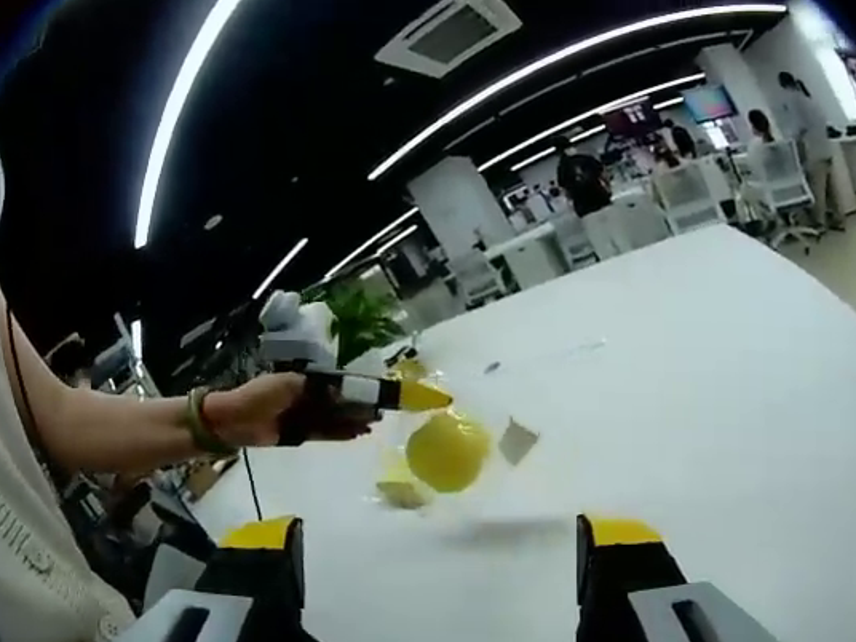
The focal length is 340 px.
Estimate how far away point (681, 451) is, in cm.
27.1
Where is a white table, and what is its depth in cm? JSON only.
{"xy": [724, 411], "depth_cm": 26.7}
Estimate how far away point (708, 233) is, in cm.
70.9
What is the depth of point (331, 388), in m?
0.289
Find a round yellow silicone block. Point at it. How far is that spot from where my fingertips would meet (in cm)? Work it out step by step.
Where the fingertips would meet: pixel (466, 510), depth: about 12.8 cm
Round yellow silicone block: pixel (446, 451), depth: about 30.7 cm
Forward = object depth - fingertip depth = 30.7 - 12.8 = 17.9 cm
Right of the fingertips: about -0.4 cm
Down from the fingertips: about 1.7 cm
Straight-line distance = sqrt(forward^2 + right^2 + down^2) = sqrt(17.9^2 + (-0.4)^2 + 1.7^2) = 18.0 cm
